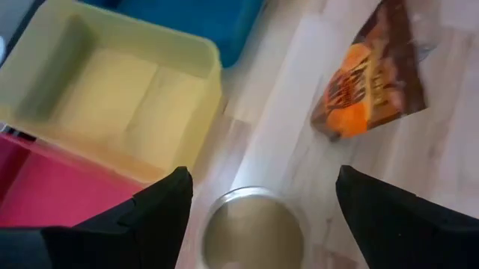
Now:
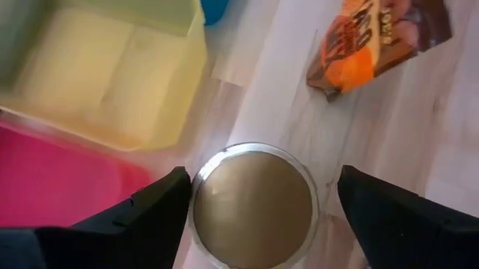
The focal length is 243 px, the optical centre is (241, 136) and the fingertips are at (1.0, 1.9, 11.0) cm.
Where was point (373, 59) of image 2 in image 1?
[367, 114]
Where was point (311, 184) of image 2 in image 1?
[305, 226]
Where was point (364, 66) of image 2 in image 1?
[359, 118]
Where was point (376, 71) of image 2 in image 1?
[368, 125]
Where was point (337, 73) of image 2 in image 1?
[337, 120]
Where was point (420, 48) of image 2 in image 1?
[405, 111]
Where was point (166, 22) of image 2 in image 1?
[188, 64]
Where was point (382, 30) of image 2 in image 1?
[374, 91]
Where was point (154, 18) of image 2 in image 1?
[178, 61]
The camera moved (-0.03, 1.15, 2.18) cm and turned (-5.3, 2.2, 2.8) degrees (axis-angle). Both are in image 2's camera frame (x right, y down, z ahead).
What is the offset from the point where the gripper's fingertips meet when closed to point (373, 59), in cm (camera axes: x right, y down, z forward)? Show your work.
In image 1: (367, 114)
Lens distortion: small
With the camera's turn undone = (367, 114) rotated by (5.3, -2.2, -2.8) degrees = (355, 86)
Shift in y = 86 − 59 = 27 px
Pixels from centre = 86 − 136 = -50 px
Depth = (focal length × move down − pixels from centre × move ahead) ÷ shift = (243 × 1.15 − (-50) × 2.18) ÷ 27 = (279.45 − (-109)) ÷ 27 = 388.45 ÷ 27 = 14.4 cm
Right of the camera = (x − centre x) × depth ÷ focal length = (373 − 241) × 14.4 ÷ 243 = 7.8 cm
Down from the camera = (y − centre y) × depth ÷ focal length = (59 − 136) × 14.4 ÷ 243 = -4.6 cm
Offset = (right, down, depth) − fingertips = (7.8, -4.6, 14.4) − (1.0, 1.9, 11.0) = (6.8, -6.5, 3.4) cm
Would closing now pinch that exact spot? no
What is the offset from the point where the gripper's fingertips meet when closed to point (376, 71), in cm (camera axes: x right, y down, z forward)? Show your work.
In image 1: (368, 125)
Lens distortion: small
With the camera's turn undone = (368, 125) rotated by (5.3, -2.2, -2.8) degrees = (356, 97)
Shift in y = 97 − 71 = 26 px
Pixels from centre = 97 − 136 = -39 px
Depth = (focal length × move down − pixels from centre × move ahead) ÷ shift = (243 × 1.15 − (-39) × 2.18) ÷ 26 = (279.45 − (-85.02)) ÷ 26 = 364.47 ÷ 26 = 14.0 cm
Right of the camera = (x − centre x) × depth ÷ focal length = (376 − 241) × 14.0 ÷ 243 = 7.8 cm
Down from the camera = (y − centre y) × depth ÷ focal length = (71 − 136) × 14.0 ÷ 243 = -3.7 cm
Offset = (right, down, depth) − fingertips = (7.8, -3.7, 14.0) − (1.0, 1.9, 11.0) = (6.8, -5.6, 3.0) cm
Would closing now pinch that exact spot? no
